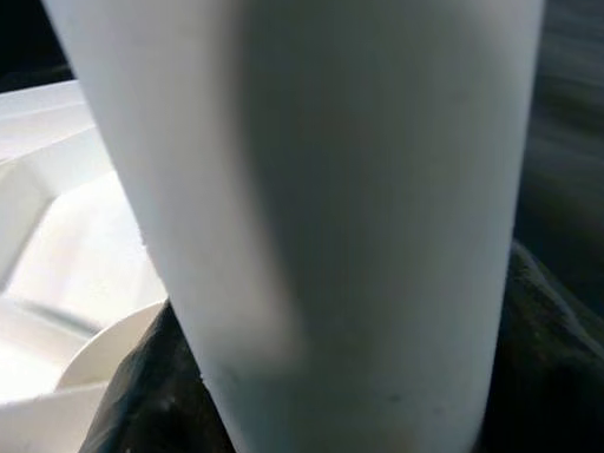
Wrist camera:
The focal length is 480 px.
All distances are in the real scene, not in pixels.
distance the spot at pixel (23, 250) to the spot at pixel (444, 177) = 26.9 cm
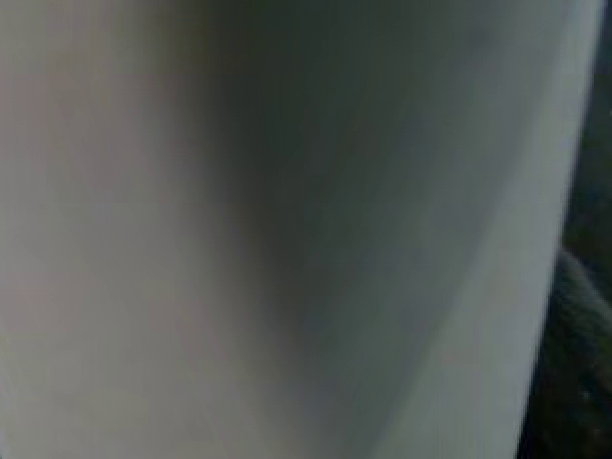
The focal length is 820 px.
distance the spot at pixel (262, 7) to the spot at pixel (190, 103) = 0.6 cm
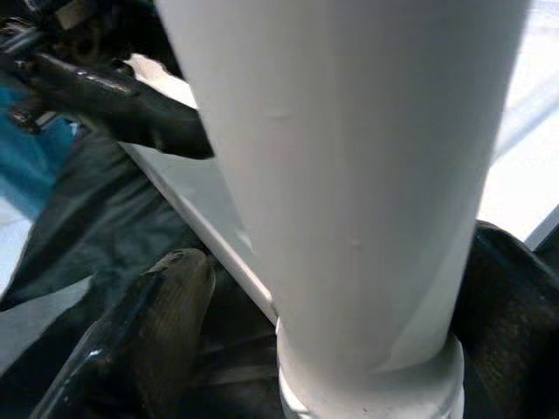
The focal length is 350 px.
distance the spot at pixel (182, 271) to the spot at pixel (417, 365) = 5.2 cm
